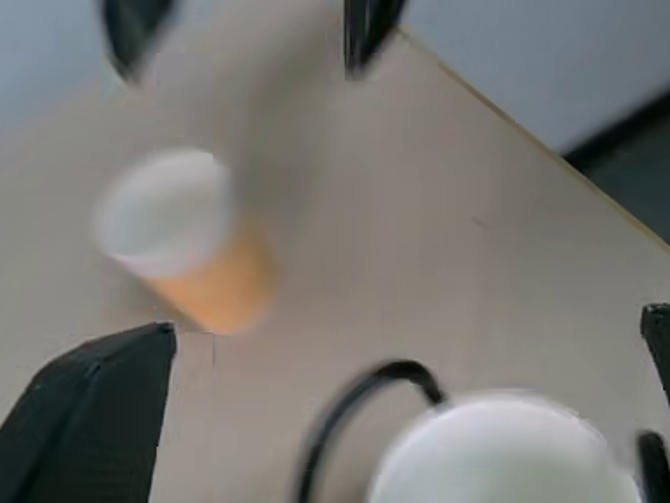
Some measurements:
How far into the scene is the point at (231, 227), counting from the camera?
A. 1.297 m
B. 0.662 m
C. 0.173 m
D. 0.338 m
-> D
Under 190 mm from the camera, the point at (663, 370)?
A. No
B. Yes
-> B
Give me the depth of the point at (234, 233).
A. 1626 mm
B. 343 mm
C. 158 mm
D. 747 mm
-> B
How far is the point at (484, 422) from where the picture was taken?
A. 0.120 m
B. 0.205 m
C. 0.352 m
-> B
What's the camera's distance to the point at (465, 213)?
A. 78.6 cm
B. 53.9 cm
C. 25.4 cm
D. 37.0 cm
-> D
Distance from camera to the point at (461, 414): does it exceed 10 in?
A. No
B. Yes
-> A
